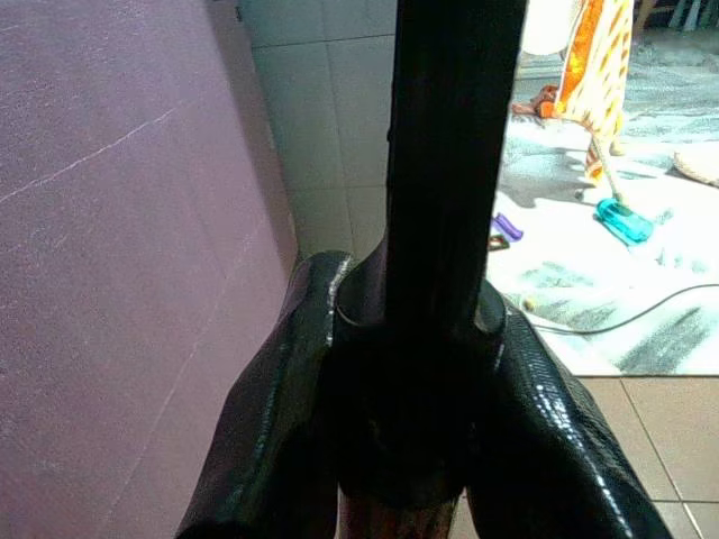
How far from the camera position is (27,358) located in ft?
0.753

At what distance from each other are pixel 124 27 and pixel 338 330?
35.6 centimetres

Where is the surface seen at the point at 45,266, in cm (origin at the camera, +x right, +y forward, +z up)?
(-16.9, 24.4, 0.0)

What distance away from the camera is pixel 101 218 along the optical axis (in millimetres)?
287

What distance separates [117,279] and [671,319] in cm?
123.1

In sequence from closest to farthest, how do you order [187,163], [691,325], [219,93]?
[187,163] → [219,93] → [691,325]

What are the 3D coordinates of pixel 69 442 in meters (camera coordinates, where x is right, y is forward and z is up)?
(-0.159, 0.249, -0.096)

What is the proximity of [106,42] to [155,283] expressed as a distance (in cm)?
16.5

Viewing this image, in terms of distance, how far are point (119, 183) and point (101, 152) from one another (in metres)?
0.023

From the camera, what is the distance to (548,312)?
117.3 centimetres

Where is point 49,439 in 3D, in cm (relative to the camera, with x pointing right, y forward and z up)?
(-16.2, 23.8, -9.0)

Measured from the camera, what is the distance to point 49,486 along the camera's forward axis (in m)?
0.236

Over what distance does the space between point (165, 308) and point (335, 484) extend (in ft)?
1.017

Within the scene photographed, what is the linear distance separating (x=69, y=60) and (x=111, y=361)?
7.18 inches

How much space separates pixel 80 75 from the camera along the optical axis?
0.918 ft

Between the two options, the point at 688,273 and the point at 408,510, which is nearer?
the point at 408,510

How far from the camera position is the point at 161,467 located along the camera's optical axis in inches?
12.60

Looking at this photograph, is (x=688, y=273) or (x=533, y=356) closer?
(x=533, y=356)

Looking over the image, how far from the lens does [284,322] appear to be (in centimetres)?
7.2

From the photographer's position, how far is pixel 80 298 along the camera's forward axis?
0.264 meters

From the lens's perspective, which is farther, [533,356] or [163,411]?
[163,411]

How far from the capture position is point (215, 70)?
1.531 ft

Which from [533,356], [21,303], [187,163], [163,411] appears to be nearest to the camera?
[533,356]
